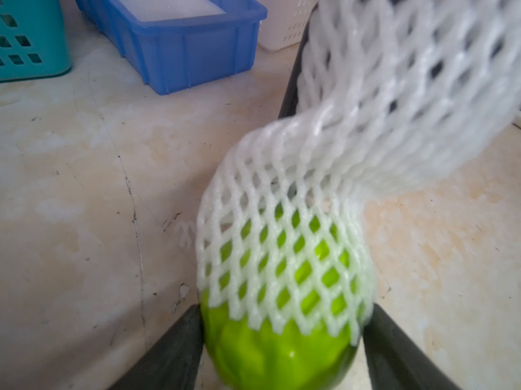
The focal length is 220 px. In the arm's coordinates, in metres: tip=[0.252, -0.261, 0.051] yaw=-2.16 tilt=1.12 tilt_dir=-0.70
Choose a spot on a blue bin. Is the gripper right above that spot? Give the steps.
Blue bin: at (182, 53)
Spot straight below the gripper: (267, 330)
Gap right in the picture: about -0.090 m
Gap up in the picture: about 0.192 m
Picture right, in the arm's axes = (cos(yaw), sin(yaw)) = (cos(-2.16), sin(-2.16)) = (-0.556, -0.831)
Picture up, in the arm's axes = (-sin(yaw), cos(yaw)) = (0.831, -0.556)
Move = gap right * picture right + gap up * picture up = -0.090 * (-0.556, -0.831) + 0.192 * (0.831, -0.556) = (0.210, -0.032) m
Target = tip + move = (0.252, -0.261) + (0.210, -0.032) = (0.462, -0.293) m
Distance to move = sqrt(0.210^2 + (-0.032)^2) = 0.212 m
Lined up (within 0.02 m)? 0.212 >= 0.02, so no
